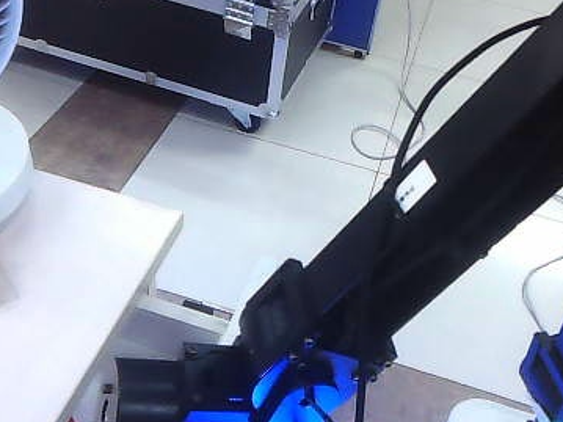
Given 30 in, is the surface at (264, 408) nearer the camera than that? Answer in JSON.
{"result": true}
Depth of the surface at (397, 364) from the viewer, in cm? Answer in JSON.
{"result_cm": 148.9}
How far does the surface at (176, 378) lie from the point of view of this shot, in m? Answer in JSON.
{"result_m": 0.382}
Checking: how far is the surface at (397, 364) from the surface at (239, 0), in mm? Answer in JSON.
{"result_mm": 914}
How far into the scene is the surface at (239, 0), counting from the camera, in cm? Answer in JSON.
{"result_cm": 169.1}
